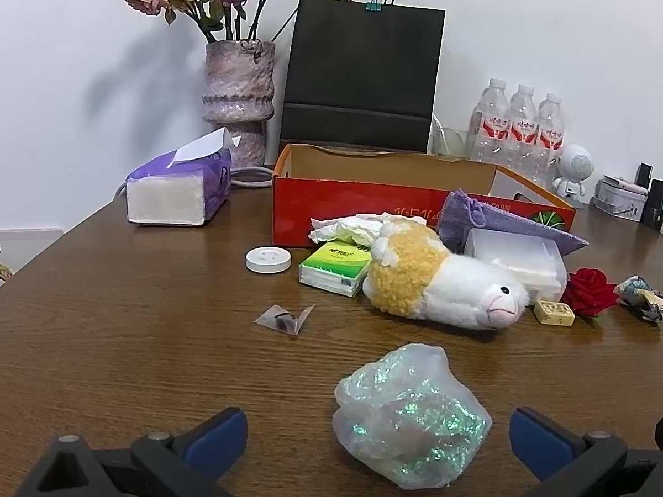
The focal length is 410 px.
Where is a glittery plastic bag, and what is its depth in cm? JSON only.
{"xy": [404, 417], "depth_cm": 15.8}
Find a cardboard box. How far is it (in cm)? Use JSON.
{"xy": [325, 183], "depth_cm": 36.4}
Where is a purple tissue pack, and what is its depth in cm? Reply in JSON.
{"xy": [183, 186], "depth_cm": 39.7}
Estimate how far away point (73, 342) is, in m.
0.230
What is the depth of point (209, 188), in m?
0.420
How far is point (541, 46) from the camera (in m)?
0.669
